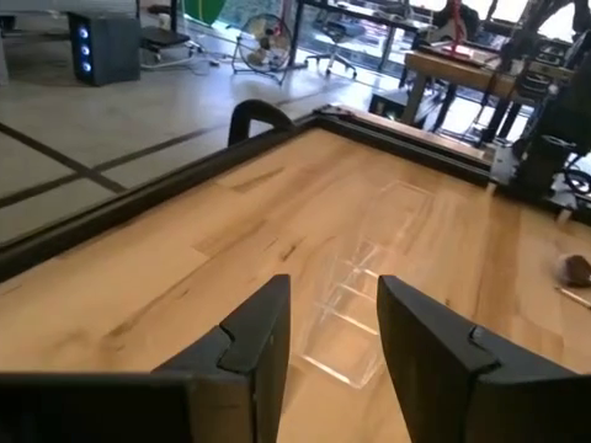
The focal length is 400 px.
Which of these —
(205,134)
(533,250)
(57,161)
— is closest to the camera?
(533,250)

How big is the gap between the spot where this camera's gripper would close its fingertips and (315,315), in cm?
22.9

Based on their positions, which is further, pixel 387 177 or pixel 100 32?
pixel 100 32

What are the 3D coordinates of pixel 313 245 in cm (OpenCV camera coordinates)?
(1.9, 2.5, 41.4)

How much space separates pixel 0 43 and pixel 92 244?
3.219m

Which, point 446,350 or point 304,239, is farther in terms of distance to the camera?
point 304,239

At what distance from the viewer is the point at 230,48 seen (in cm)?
439.9

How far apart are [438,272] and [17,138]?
251.5 centimetres

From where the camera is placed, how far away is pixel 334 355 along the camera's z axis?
299mm

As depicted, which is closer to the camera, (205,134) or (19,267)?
(19,267)

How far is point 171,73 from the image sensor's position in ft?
12.205

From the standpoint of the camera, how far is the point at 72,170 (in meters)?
2.023

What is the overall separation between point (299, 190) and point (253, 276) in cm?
18.1

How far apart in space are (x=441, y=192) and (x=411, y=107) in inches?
55.49

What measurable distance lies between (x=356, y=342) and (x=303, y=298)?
0.060 metres

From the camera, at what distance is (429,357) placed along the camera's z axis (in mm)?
73

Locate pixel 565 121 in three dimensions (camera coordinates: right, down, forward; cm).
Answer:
(36.3, -13.5, 52.7)

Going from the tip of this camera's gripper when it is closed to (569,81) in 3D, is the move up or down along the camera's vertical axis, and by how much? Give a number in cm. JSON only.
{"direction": "up", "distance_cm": 16.9}

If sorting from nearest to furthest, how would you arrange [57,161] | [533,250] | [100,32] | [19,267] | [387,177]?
[19,267]
[533,250]
[387,177]
[57,161]
[100,32]

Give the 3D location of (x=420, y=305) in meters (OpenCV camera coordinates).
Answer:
(0.027, 0.018, 0.084)

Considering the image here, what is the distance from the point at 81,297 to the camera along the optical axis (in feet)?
0.996

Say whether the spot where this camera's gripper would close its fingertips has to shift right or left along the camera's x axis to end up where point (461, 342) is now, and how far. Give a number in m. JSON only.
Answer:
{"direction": "right", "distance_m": 0.017}

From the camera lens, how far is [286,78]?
4283 mm

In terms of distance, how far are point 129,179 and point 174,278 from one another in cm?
188.8

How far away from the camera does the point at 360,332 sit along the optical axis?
0.322 m

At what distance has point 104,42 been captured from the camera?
3002mm

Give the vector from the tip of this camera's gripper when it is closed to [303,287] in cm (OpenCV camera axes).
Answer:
(-0.4, 3.9, 24.7)
